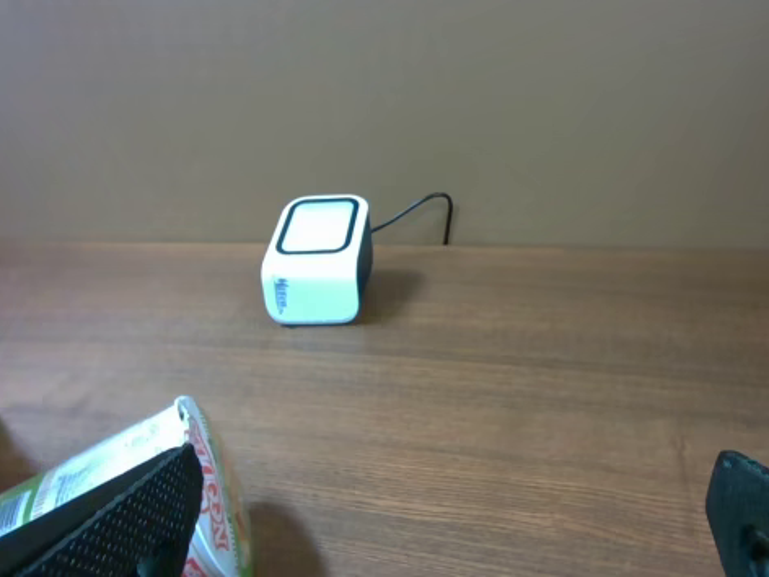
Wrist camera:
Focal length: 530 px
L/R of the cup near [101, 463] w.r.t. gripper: left
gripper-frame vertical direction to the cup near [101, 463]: down
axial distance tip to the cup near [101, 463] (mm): 107
